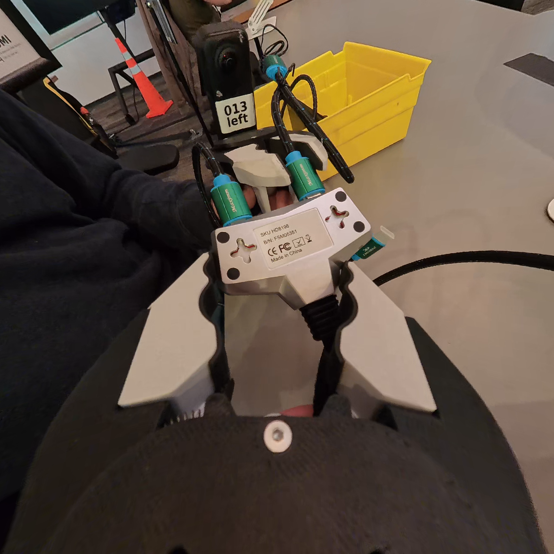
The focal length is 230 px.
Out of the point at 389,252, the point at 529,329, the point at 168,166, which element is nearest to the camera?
the point at 529,329

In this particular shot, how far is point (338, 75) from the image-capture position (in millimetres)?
461

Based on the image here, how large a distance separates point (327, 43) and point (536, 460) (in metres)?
1.082

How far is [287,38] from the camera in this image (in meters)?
0.909

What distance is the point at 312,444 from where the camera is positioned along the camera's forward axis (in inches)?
1.91

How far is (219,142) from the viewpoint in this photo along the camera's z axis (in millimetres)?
232

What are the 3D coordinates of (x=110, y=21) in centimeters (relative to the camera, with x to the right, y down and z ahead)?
(-175.4, -269.3, 244.7)

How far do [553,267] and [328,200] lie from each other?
0.117 meters

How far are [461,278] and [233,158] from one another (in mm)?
268

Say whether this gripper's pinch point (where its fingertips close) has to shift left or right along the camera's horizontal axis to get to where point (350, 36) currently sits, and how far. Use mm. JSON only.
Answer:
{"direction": "right", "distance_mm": 233}

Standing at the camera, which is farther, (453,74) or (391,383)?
(453,74)

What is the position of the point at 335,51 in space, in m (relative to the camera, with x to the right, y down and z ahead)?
(0.177, -0.688, 0.709)

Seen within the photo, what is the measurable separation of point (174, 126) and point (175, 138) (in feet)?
1.128

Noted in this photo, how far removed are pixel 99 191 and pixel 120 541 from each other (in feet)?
1.437

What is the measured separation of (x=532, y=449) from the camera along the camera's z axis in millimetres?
178

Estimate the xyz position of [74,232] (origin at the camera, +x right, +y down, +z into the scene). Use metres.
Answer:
(-0.231, -0.051, 0.265)

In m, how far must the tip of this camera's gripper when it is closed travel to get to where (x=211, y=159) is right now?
0.078

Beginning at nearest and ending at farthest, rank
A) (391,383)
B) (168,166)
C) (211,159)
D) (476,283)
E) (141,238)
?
(391,383) → (211,159) → (476,283) → (141,238) → (168,166)

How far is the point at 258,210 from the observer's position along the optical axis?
22.4 centimetres

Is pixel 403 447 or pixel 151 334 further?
pixel 151 334

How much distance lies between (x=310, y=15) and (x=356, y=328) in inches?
57.56

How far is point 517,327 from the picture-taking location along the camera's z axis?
0.725 ft

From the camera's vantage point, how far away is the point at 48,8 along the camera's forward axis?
2353mm

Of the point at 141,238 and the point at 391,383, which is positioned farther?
the point at 141,238

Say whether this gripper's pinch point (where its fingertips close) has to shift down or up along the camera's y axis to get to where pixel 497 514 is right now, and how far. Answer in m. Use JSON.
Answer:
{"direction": "down", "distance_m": 0.059}

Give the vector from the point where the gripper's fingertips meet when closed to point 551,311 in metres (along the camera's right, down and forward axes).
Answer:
(0.259, 0.048, 0.067)

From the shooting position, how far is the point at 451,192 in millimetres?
321
